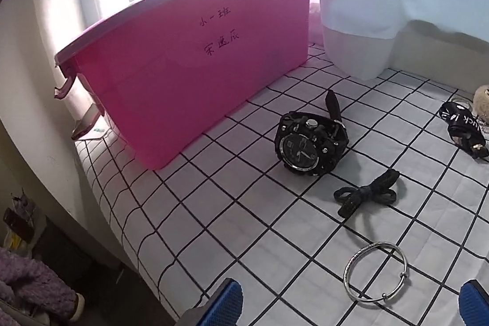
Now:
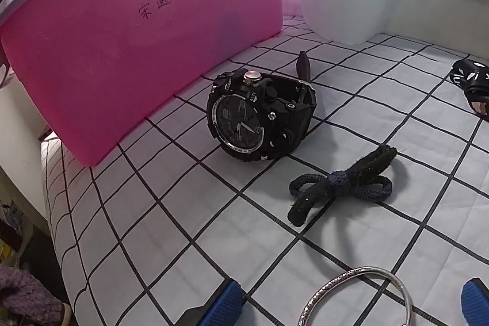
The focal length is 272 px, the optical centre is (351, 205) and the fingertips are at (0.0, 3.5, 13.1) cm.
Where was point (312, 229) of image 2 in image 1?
[349, 220]
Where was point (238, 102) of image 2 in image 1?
[300, 138]
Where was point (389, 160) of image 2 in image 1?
[395, 179]
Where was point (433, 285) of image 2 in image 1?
[420, 253]
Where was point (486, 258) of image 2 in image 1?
[452, 239]
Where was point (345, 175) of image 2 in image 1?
[369, 189]
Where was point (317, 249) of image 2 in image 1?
[353, 231]
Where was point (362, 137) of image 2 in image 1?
[377, 162]
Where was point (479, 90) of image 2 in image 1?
[458, 129]
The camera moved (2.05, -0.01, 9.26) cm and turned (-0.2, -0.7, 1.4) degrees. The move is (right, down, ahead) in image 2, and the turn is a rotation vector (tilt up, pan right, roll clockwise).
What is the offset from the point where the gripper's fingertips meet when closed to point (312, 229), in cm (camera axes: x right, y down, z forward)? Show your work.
Same point in image 1: (349, 220)
Lens distortion: small
With the camera's turn undone = (349, 220) rotated by (0.2, 0.7, -1.4) degrees = (353, 219)
Shift in x = 353 - 312 = 41 px
Pixels from centre = 353 - 351 = 2 px
Depth = (focal length × move right - pixels from centre × move ahead) / shift = (272 × 2.05 - 2 × 9.26) / 41 = (557.6 - 18.52) / 41 = 539.08 / 41 = 13.1 cm
Right of the camera = (x - centre x) × depth / focal length = (312 - 351) × 13.1 / 272 = -1.9 cm
Down from the camera = (y - centre y) × depth / focal length = (229 - 205) × 13.1 / 272 = 1.2 cm
From the fingertips = (right, down, depth) - fingertips = (-1.9, 1.2, 13.1) - (0.0, 3.5, 13.1) = (-1.9, -2.3, 0.0) cm
Would closing now pinch that exact spot? no
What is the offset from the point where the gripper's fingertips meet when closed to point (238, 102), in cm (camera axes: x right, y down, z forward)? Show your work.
Same point in image 1: (300, 138)
Lens distortion: too large to triangulate
Depth by eye ≈ 13.2 cm
Right of the camera ≈ -6.2 cm
Down from the camera ≈ -5.6 cm
From the fingertips = (right, down, depth) - fingertips = (-6.2, -5.6, 13.2) - (0.0, 3.5, 13.1) = (-6.2, -9.1, 0.1) cm
Would closing now pinch that exact spot? no
